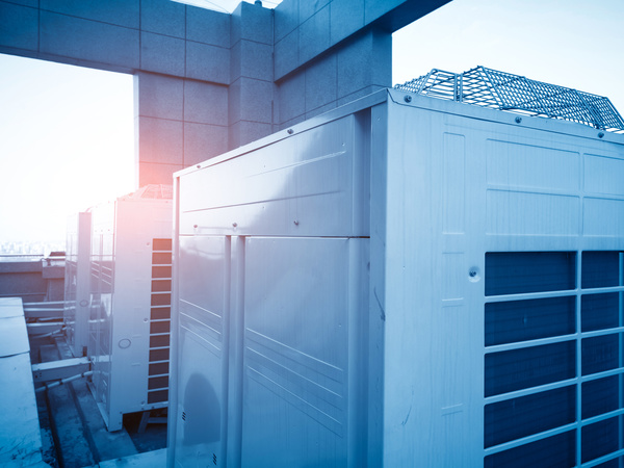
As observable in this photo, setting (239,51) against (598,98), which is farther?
(239,51)

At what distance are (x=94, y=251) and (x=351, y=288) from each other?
513 centimetres

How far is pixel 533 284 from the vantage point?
124 cm

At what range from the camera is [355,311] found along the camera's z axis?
1076 mm

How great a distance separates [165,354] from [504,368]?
12.6 ft

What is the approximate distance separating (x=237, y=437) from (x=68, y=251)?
7.06 metres

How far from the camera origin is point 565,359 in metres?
1.30

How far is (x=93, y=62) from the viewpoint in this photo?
6.89m

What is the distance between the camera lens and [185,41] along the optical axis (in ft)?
23.7

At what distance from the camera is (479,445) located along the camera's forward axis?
1.13m

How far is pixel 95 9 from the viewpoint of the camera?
6.69 meters

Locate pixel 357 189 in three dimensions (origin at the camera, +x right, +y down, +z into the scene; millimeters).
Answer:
(106, -102, 1063)

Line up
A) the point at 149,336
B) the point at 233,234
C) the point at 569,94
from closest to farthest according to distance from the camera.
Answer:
the point at 569,94 → the point at 233,234 → the point at 149,336

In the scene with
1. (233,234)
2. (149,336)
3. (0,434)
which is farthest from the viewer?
(149,336)

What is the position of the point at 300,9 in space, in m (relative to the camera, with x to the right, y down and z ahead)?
(-0.15, -3.13, 6.48)

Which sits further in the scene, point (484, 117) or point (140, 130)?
point (140, 130)

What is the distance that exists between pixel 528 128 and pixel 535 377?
69 cm

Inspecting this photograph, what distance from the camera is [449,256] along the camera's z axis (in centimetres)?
107

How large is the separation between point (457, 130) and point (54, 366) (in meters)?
5.30

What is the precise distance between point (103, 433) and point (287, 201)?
13.3 feet

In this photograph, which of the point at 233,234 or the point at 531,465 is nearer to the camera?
the point at 531,465

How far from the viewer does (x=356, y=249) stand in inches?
42.1

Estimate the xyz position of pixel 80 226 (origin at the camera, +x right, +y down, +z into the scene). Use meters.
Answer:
(-2.98, -0.10, 6.25)
